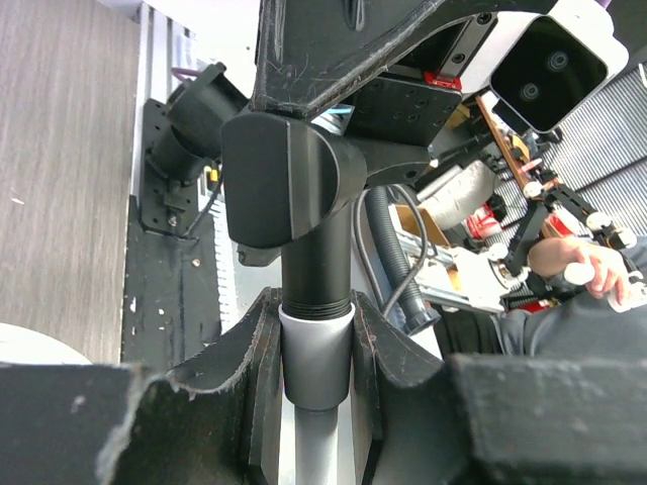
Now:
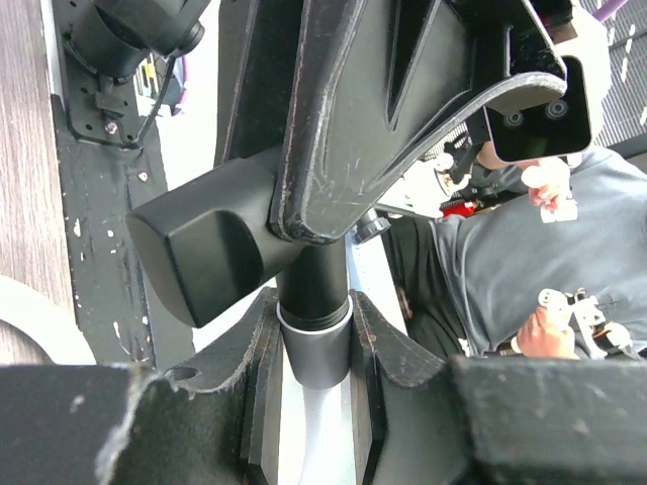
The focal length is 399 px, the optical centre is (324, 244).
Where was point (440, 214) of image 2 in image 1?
[501, 308]
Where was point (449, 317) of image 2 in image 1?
hidden
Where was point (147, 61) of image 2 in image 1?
[211, 167]
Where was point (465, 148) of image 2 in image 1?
[521, 239]
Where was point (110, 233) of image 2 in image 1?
[161, 312]
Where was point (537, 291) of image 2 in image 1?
hidden
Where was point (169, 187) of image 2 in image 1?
[218, 273]
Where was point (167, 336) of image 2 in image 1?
hidden
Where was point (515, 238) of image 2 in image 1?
[590, 335]
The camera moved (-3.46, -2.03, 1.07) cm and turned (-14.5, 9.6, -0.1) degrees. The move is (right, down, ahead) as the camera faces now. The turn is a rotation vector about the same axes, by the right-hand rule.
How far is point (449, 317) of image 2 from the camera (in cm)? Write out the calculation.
Match in image 1: hidden, so can't triangulate
Depth ≈ 104.7 cm
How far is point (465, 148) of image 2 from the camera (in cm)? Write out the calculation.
Match in image 1: (521, 239)
Lens distortion: small
Corrected for the turn = (521, 239) rotated by (14.5, -9.6, 0.1) degrees = (449, 139)
Disparity in x = 449 - 465 = -16 px
Pixels from centre = 449 - 324 = 125 px
Depth = (focal length × move right - pixels from centre × move ahead) / disparity = (399 × (-3.46) - 125 × 1.07) / (-16) = (-1380.54 - 133.75) / (-16) = -1514.29 / (-16) = 94.6 cm
